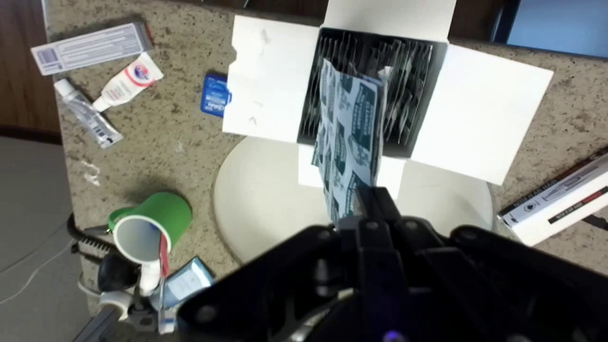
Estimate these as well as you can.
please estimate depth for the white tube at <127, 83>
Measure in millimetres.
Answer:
449mm
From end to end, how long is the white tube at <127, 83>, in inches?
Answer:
4.0in
